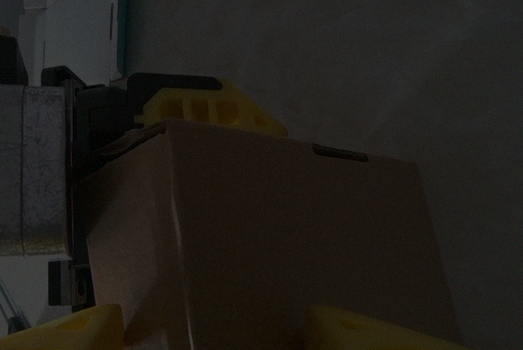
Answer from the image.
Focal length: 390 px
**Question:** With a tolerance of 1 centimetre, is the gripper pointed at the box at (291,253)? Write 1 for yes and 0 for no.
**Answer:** 0

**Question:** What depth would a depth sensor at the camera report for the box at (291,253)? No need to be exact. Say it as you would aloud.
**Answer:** ten centimetres

